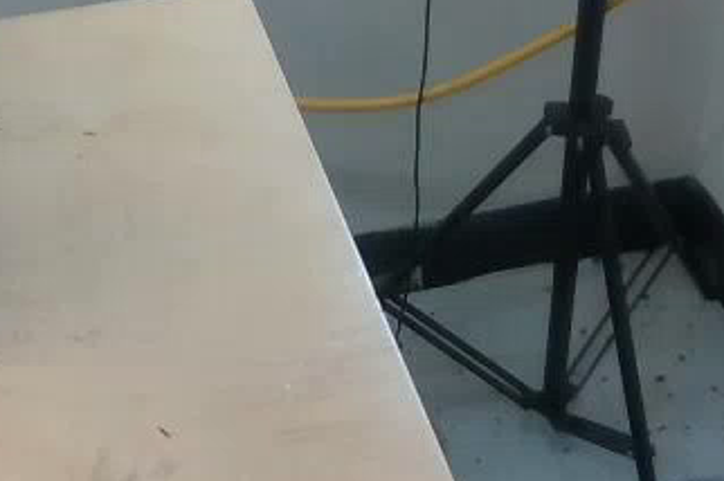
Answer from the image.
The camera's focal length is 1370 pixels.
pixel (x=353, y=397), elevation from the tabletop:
0.0 centimetres
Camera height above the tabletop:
39.4 centimetres
